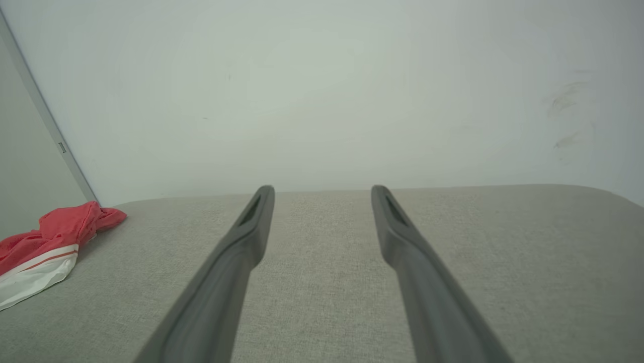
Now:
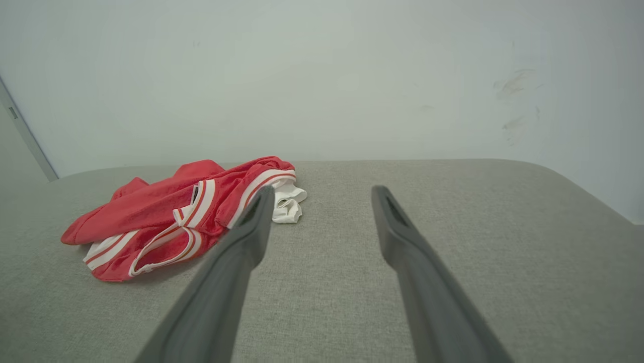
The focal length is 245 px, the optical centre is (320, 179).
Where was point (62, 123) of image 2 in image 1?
[107, 157]
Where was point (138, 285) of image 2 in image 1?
hidden
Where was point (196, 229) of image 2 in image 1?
hidden
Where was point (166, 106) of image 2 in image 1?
[201, 139]
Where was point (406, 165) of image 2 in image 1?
[451, 195]
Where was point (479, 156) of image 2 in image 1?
[529, 177]
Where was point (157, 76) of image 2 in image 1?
[193, 112]
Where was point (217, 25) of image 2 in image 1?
[248, 60]
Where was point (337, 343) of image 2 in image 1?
out of view
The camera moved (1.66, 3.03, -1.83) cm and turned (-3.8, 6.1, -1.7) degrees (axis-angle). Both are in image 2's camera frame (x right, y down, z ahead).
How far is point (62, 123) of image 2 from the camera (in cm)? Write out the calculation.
Match in image 1: (107, 157)
Lens distortion: too large to triangulate
Depth by eye ≈ 75.2 cm
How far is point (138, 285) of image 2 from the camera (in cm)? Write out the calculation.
Match in image 1: hidden, so can't triangulate
Depth by eye ≈ 24.8 cm
